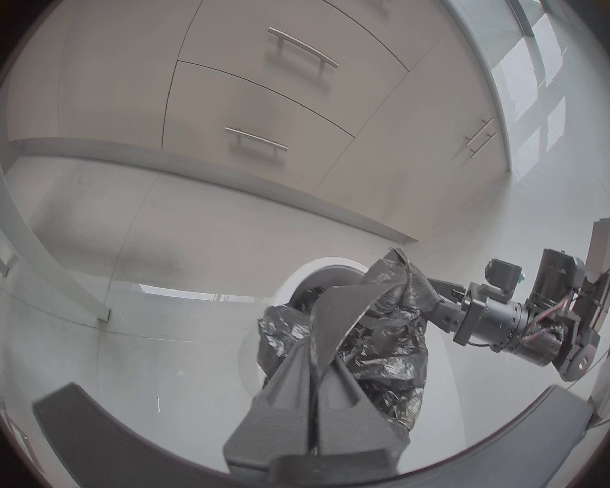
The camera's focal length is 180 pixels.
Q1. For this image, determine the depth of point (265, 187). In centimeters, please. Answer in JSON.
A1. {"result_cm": 58.2}

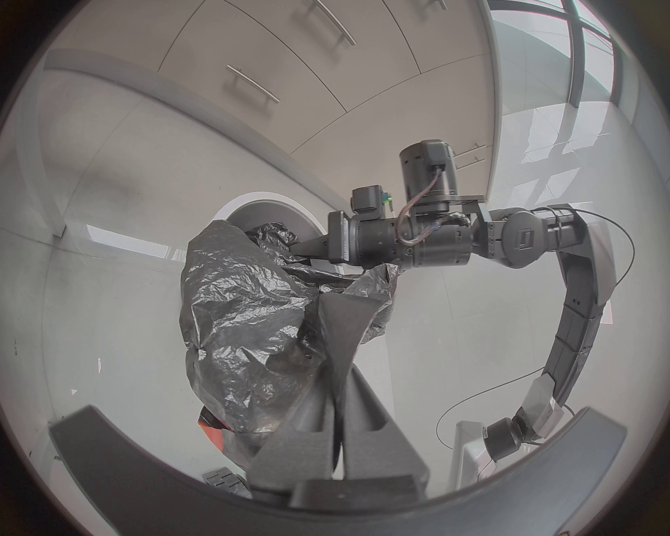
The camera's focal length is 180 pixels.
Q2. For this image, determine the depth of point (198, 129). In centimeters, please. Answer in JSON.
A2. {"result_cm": 36.2}

